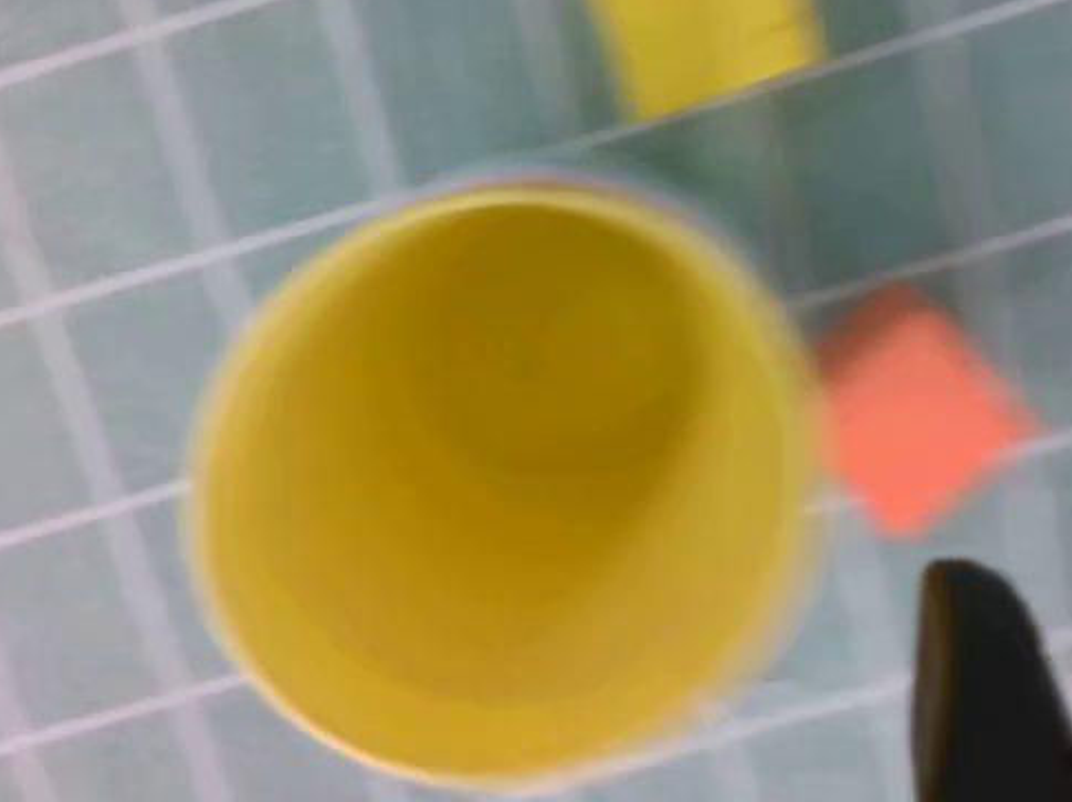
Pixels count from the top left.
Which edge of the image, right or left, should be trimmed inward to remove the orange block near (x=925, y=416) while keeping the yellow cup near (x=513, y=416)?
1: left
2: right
2
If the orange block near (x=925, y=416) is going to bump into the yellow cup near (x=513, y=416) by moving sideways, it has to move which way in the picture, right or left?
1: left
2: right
1
